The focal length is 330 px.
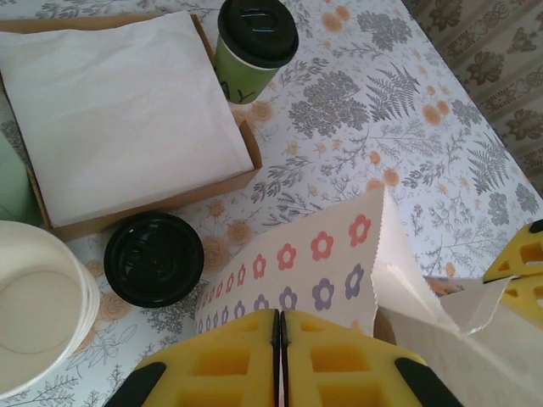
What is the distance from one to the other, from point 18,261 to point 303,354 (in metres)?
0.24

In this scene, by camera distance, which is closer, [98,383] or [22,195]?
[22,195]

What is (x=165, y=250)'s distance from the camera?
0.33m

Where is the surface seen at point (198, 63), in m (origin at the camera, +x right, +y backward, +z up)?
(-0.086, -0.371, 0.159)

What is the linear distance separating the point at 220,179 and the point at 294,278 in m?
0.19

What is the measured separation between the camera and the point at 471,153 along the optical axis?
23.57 inches

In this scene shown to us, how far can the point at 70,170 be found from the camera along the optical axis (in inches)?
11.73

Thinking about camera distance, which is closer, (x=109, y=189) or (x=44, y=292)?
(x=44, y=292)

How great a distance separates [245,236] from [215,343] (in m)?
0.32

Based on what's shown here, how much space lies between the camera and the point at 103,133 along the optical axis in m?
0.32

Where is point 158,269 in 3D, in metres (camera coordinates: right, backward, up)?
(-0.113, -0.320, -0.063)

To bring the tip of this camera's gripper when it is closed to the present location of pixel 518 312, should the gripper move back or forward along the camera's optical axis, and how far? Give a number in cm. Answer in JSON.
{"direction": "forward", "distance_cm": 6.6}

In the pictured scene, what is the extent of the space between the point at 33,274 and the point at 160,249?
0.339 ft

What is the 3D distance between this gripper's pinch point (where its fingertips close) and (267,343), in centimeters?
2.3

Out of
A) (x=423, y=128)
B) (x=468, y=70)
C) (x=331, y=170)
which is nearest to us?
(x=331, y=170)

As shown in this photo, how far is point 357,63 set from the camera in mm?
556

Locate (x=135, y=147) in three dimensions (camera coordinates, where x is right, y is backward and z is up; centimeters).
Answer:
(-13.8, -32.7, 5.7)

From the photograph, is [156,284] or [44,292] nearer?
[44,292]

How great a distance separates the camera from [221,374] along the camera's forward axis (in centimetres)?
7.2

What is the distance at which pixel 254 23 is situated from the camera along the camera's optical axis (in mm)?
333

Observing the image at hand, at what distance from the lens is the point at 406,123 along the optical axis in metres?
0.56

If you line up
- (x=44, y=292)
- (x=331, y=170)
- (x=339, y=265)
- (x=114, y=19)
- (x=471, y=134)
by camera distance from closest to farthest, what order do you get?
(x=339, y=265) → (x=44, y=292) → (x=114, y=19) → (x=331, y=170) → (x=471, y=134)

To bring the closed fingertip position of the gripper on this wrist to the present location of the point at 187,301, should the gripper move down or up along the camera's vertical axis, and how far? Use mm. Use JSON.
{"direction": "down", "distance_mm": 67}

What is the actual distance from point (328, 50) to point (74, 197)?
440 mm

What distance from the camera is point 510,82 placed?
64.7 centimetres

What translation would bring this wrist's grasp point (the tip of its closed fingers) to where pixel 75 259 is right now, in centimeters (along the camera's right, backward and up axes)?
(-11.1, -8.7, 0.4)

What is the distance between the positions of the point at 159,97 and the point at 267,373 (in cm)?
35.0
